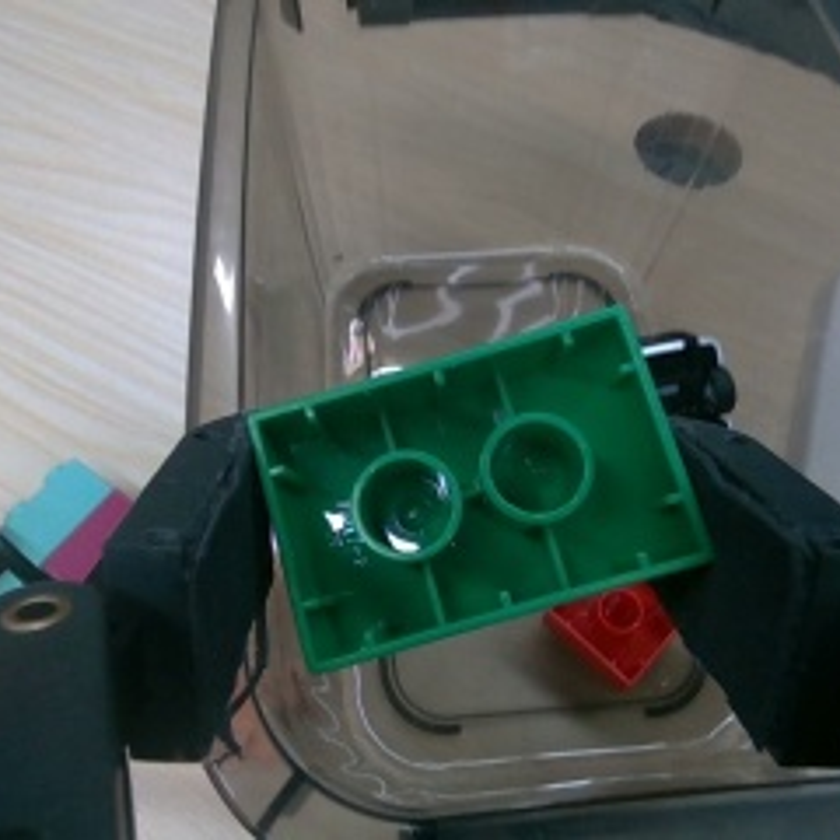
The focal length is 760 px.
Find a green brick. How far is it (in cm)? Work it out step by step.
Position in the image: (477, 491)
Edge pixels: (278, 544), (668, 432)
Size in the image = sqrt((668 - 278)**2 + (544 - 432)**2) = 406 px
Actual size ~ 4.5 cm
Depth = focal length * actual size / size in the image = 760 * 4.5 / 406 = 8.4 cm
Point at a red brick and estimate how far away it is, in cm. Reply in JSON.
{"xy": [607, 628], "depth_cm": 22.5}
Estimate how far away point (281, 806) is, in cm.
9.1
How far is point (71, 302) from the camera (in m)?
0.310
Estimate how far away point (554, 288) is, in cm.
31.0
